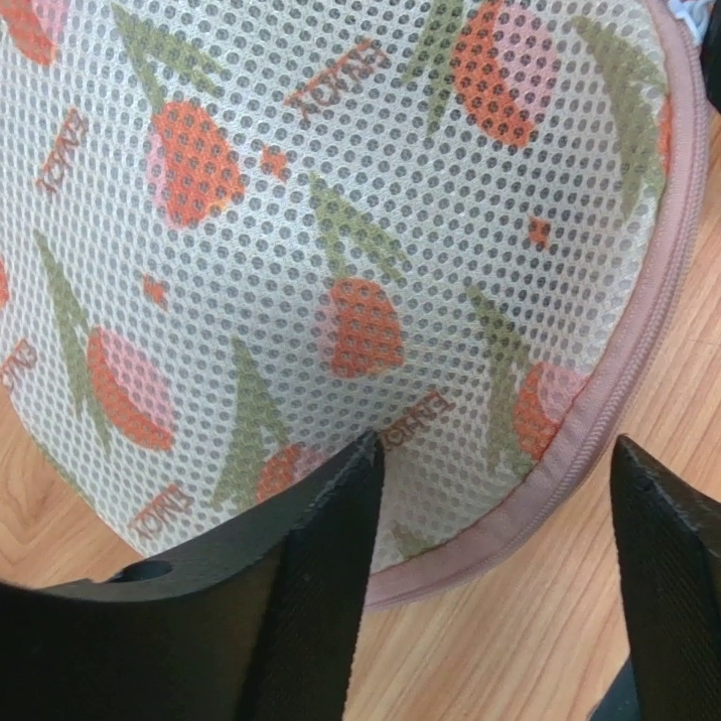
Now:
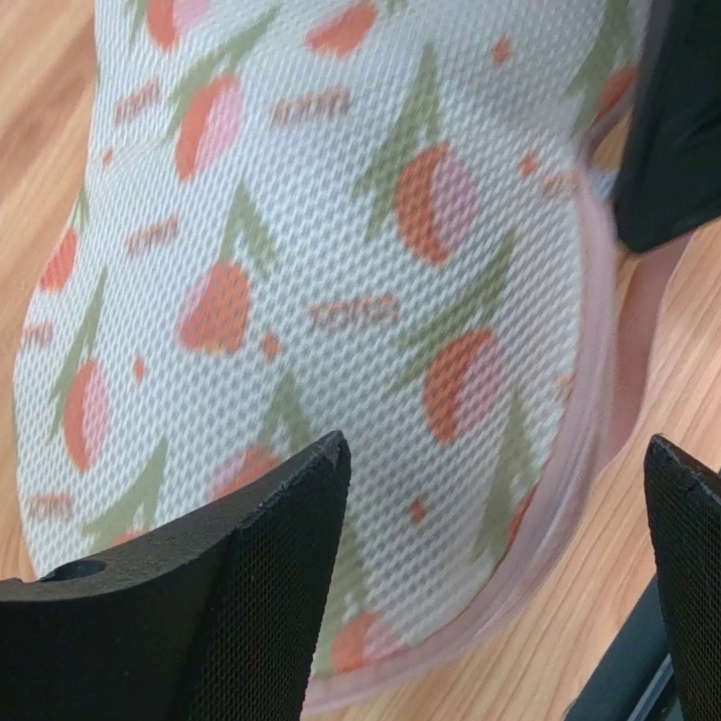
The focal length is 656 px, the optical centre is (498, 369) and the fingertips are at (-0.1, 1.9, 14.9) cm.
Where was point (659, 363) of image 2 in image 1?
[693, 311]
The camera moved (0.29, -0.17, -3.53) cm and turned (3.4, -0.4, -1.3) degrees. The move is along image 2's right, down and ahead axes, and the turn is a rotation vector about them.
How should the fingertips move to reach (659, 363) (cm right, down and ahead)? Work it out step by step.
In image 1: (693, 311)
Lens distortion: small
With the camera's turn undone = (693, 311) rotated by (-3.4, 0.4, 1.3) degrees = (698, 354)
Parallax in x = 698 - 659 = 39 px
Pixels from centre = 698 - 498 = 200 px
Depth = (focal length * move right - pixels from centre * move ahead) / parallax = (656 * 0.29 - 200 * (-3.53)) / 39 = (190.24 - (-706)) / 39 = 896.24 / 39 = 23.0 cm
Right of the camera = (x - centre x) * depth / focal length = (659 - 498) * 23.0 / 656 = 5.6 cm
Down from the camera = (y - centre y) * depth / focal length = (363 - 369) * 23.0 / 656 = -0.2 cm
From the fingertips = (right, down, depth) - fingertips = (5.6, -0.2, 23.0) - (-0.1, 1.9, 14.9) = (5.7, -2.1, 8.1) cm
Between the fingers? no
